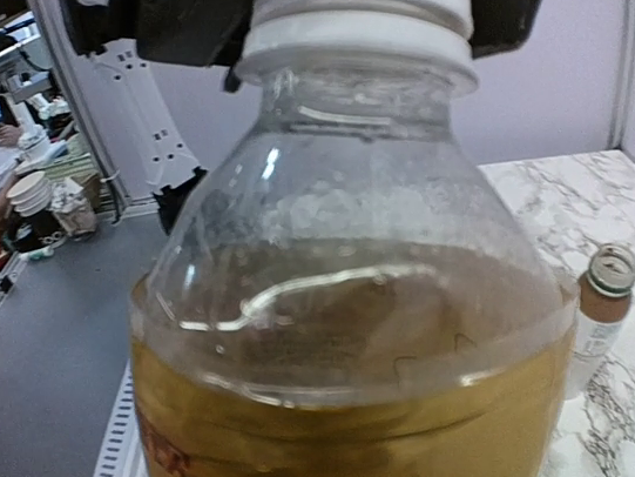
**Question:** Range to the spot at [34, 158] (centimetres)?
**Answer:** 107.2

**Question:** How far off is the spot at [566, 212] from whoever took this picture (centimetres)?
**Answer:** 52.6

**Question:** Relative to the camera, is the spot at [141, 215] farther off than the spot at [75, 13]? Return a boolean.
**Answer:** True

